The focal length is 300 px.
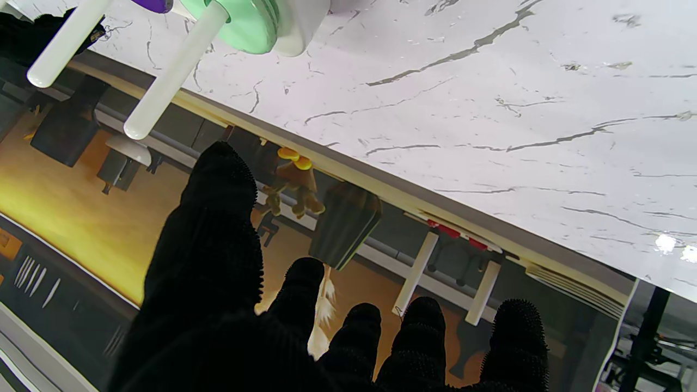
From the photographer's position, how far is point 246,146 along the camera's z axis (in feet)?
2.46

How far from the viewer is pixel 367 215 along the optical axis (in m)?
0.65

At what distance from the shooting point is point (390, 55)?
0.614 ft

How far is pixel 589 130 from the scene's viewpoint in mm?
162

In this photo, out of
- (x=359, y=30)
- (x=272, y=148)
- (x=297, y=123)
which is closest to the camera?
(x=359, y=30)

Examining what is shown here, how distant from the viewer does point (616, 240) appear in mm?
254

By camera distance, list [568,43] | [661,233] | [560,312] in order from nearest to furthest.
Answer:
[568,43] < [661,233] < [560,312]

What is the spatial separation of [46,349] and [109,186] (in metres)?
0.44

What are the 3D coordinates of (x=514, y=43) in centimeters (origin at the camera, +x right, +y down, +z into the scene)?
(8.3, -7.6, 13.8)

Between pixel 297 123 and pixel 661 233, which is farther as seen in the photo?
pixel 297 123

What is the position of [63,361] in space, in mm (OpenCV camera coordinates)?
(-679, 389, 725)

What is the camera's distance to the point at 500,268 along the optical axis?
0.59 meters

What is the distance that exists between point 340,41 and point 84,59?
1.05m

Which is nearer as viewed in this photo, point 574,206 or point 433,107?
point 433,107

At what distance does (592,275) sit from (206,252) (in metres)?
0.73

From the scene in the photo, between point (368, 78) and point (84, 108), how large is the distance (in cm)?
97.0

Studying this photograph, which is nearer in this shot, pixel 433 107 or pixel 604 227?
pixel 433 107

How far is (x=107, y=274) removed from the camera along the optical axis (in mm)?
755

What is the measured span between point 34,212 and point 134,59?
0.62 m

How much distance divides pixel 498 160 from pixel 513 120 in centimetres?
5.5

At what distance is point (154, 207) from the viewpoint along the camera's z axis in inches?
30.01

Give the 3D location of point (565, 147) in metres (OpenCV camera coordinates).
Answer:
(0.143, -0.036, 0.184)

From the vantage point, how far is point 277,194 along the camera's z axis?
0.70 m
